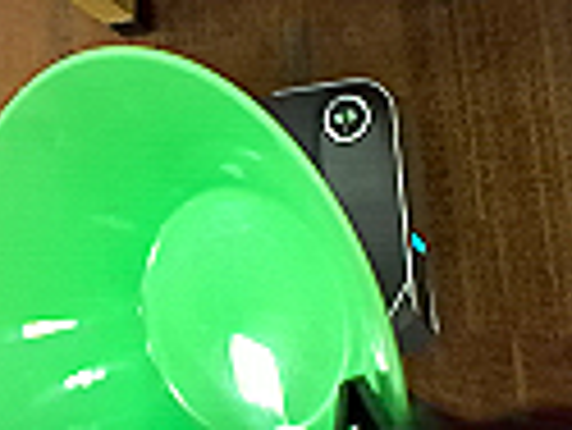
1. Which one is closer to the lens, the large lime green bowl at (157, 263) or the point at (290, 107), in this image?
The large lime green bowl at (157, 263) is nearer.
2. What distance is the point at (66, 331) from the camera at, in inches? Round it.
7 inches, roughly.
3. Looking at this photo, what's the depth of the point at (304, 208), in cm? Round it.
Its depth is about 15 centimetres.
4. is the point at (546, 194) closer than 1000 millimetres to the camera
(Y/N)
Y
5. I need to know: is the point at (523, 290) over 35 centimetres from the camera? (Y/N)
Y
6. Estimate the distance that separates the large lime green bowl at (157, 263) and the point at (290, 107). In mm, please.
Around 354 millimetres.
